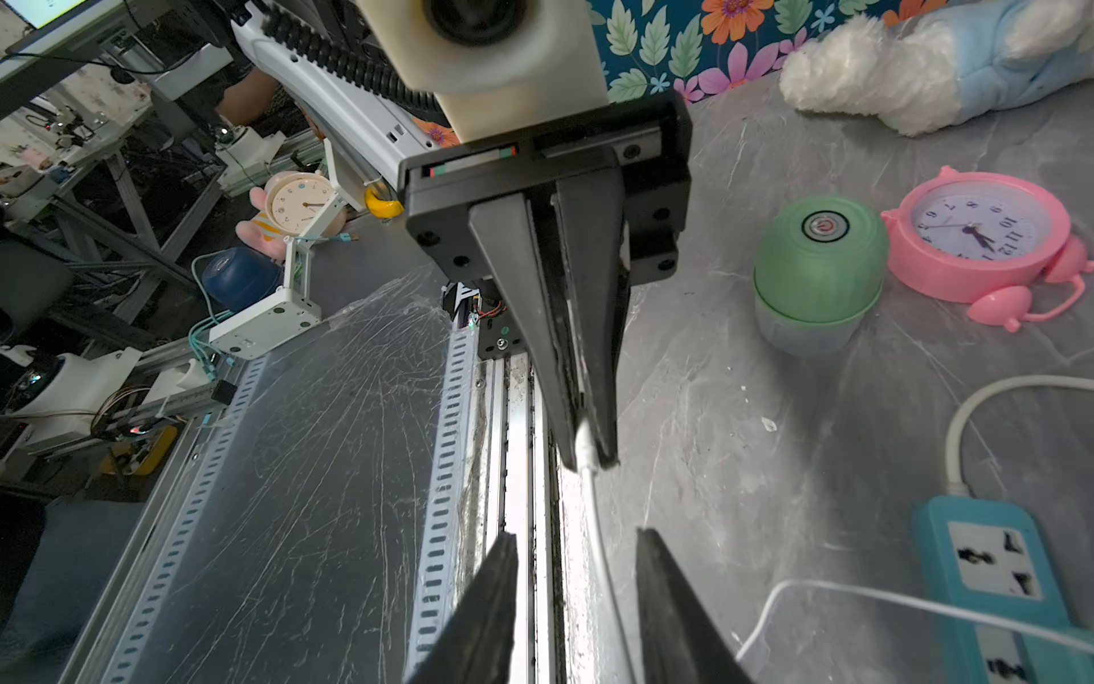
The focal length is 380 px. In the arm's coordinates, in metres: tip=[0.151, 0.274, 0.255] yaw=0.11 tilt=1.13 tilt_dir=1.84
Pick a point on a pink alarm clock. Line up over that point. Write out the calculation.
Pink alarm clock: pixel (983, 231)
Where the gripper would land: (667, 611)
Offset right in the picture ≈ 0.295 m
Offset up in the picture ≈ 0.239 m
Picture right, in the arm's axes = (cos(yaw), sin(yaw)) = (cos(0.11), sin(0.11)) = (0.994, 0.110)
Picture up, in the arm's axes = (-sin(yaw), cos(yaw)) = (-0.110, 0.994)
Move = offset right * picture right + offset up * picture up = 0.295 * (0.994, 0.110) + 0.239 * (-0.110, 0.994) = (0.267, 0.270) m
New position = tip + move = (0.151, 0.274) + (0.267, 0.270) = (0.418, 0.544) m
Length of the move = sqrt(0.267^2 + 0.270^2) = 0.380 m
Lined up before moving (within 0.02 m)? 0.380 >= 0.02, so no
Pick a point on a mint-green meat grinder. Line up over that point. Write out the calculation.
Mint-green meat grinder: pixel (821, 267)
Where the gripper would land: (667, 611)
Offset right in the picture ≈ 0.141 m
Offset up in the picture ≈ 0.178 m
Picture right, in the arm's axes = (cos(yaw), sin(yaw)) = (cos(0.11), sin(0.11)) = (0.994, 0.110)
Picture up, in the arm's axes = (-sin(yaw), cos(yaw)) = (-0.110, 0.994)
Move = offset right * picture right + offset up * picture up = 0.141 * (0.994, 0.110) + 0.178 * (-0.110, 0.994) = (0.121, 0.192) m
New position = tip + move = (0.151, 0.274) + (0.121, 0.192) = (0.272, 0.466) m
Length of the move = sqrt(0.121^2 + 0.192^2) = 0.227 m
Lined up before moving (within 0.02 m)? 0.227 >= 0.02, so no
